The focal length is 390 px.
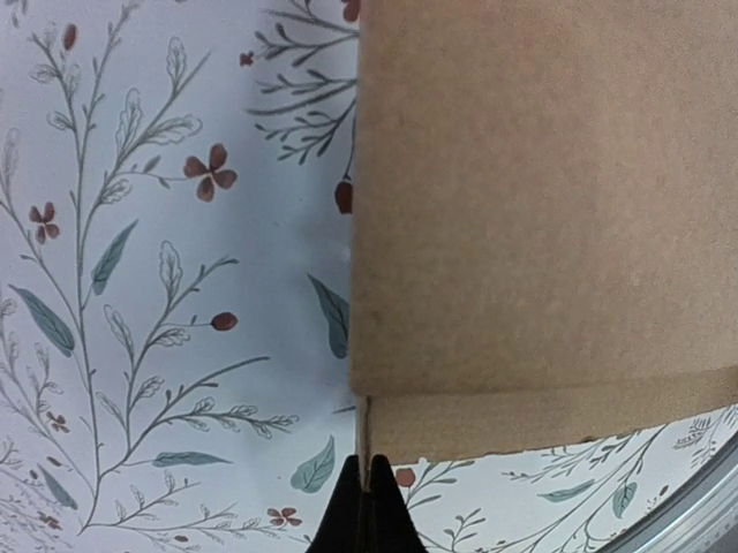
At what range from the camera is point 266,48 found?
8.4 centimetres

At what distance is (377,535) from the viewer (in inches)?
2.38

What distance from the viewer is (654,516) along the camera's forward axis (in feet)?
0.523

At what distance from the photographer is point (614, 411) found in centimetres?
11.5

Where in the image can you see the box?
(542, 207)

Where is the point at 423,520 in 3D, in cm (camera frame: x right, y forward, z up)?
(2.4, 13.9, -10.3)

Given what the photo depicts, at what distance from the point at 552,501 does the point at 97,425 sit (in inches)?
7.60

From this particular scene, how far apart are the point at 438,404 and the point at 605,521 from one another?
149 millimetres

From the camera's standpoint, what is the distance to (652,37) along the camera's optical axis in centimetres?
7.2

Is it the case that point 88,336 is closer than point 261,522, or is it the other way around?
point 88,336

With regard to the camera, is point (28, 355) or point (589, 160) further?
point (28, 355)

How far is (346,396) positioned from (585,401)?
7.8 cm

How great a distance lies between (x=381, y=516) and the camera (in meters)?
0.066

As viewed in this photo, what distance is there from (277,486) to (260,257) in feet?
0.292

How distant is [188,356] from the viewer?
0.364 ft

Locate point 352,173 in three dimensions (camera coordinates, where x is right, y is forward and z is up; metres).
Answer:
(-0.003, 0.095, 0.024)

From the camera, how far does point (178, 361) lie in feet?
0.366
